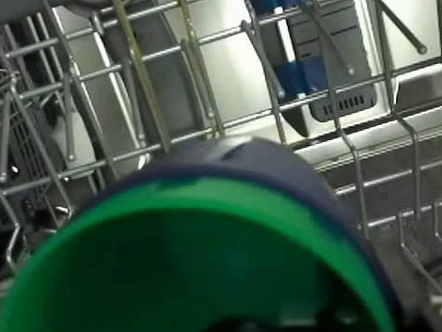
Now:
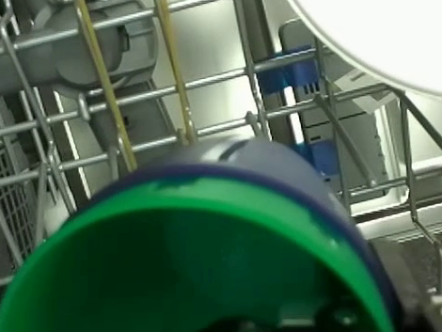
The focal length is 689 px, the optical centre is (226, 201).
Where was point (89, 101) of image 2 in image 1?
[102, 18]
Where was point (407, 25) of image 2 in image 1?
out of view
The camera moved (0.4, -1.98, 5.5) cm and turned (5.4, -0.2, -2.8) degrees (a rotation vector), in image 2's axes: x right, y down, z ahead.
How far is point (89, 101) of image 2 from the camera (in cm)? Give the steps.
Match in image 1: (102, 18)
Lens distortion: small
Corrected for the turn = (102, 18) rotated by (-5.4, 0.2, 2.8) degrees = (114, 80)
Disparity in x = 114 − 89 = 25 px
Pixels from centre = 114 − 226 = -112 px
Depth = (focal length × move right − pixels from centre × move ahead) / disparity = (689 × 0.4 − (-112) × 5.5) / 25 = (275.6 − (-616)) / 25 = 891.6 / 25 = 35.7 cm
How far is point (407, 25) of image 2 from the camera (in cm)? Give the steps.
Match in image 1: out of view, so can't triangulate
Depth ≈ 22.3 cm
